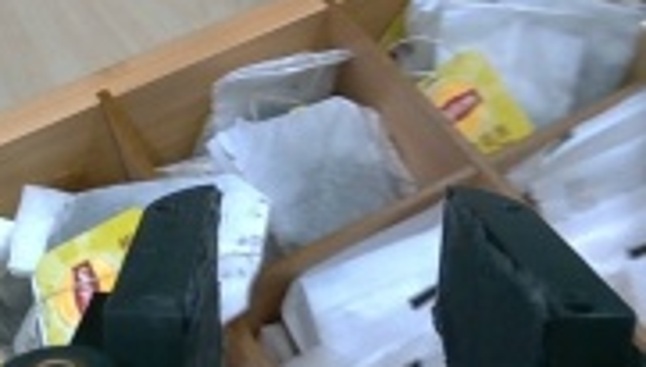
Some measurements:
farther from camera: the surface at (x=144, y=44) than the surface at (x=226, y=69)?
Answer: yes
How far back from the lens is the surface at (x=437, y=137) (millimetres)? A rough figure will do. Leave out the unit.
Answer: 196
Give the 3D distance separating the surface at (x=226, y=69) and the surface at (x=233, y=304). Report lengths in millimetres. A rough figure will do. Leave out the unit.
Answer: 84
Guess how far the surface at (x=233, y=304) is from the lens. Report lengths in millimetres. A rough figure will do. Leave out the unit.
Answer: 154
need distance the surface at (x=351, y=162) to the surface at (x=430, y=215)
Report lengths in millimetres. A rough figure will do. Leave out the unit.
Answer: 28
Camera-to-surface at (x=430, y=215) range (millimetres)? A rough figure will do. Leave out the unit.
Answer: 185
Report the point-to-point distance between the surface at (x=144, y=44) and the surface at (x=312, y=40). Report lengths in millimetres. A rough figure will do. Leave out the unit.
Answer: 124
